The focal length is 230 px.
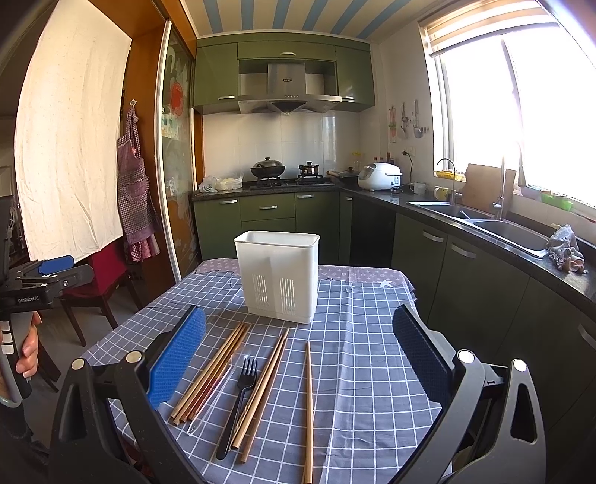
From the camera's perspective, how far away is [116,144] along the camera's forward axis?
990mm

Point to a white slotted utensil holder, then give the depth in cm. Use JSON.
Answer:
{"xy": [279, 276], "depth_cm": 38.0}

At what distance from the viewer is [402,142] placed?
5.568ft

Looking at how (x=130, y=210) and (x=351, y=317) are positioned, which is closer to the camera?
(x=351, y=317)

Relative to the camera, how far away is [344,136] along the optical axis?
7.511 feet

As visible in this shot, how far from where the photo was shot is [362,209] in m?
1.528

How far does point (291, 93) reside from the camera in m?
1.779

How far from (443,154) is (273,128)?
163.5 centimetres

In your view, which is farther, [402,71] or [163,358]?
[402,71]

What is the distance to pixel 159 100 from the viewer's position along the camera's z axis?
3.212 feet

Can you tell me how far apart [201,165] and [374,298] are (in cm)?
214.8

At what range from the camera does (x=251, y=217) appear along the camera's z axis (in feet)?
6.217

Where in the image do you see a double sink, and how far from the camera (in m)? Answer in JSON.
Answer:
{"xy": [484, 223], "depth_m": 0.762}

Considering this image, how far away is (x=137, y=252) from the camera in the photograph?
4.127 ft

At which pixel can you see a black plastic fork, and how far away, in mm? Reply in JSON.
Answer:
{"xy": [240, 395], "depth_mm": 255}

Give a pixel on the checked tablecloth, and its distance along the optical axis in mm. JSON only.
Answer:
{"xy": [358, 354], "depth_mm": 325}

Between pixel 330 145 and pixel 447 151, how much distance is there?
1287 mm

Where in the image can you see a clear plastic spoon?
(214, 395)

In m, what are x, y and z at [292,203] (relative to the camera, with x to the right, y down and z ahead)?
(-0.028, -0.350, 1.907)

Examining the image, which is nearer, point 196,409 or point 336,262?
point 196,409

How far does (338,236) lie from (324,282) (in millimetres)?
1583

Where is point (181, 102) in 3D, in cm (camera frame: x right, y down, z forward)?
(-91.7, -115.2, 141.0)
